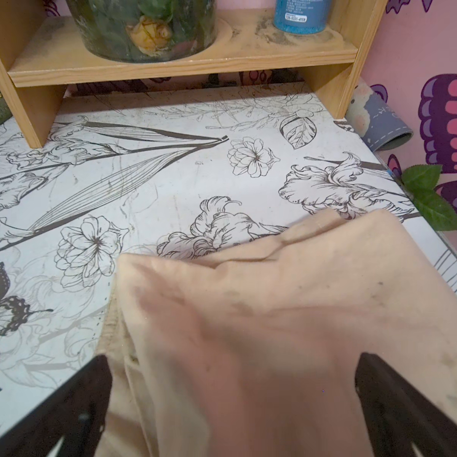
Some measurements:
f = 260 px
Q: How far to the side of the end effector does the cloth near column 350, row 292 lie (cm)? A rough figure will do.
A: Close to 7 cm to the right.
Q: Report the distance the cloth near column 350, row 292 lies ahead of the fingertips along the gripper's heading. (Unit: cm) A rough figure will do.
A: 7 cm in the pointing direction.
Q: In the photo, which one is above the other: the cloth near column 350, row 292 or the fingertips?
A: The cloth near column 350, row 292 appears above the fingertips in the photo.
